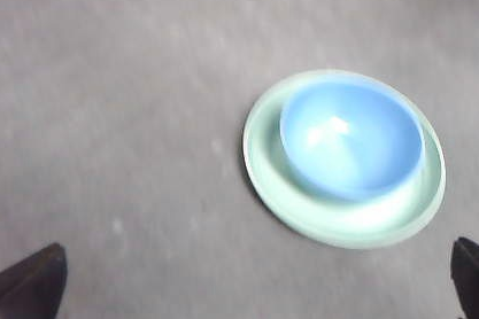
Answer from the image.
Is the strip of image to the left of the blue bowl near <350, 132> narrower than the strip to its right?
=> no
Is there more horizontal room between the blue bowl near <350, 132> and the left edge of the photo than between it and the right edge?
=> yes
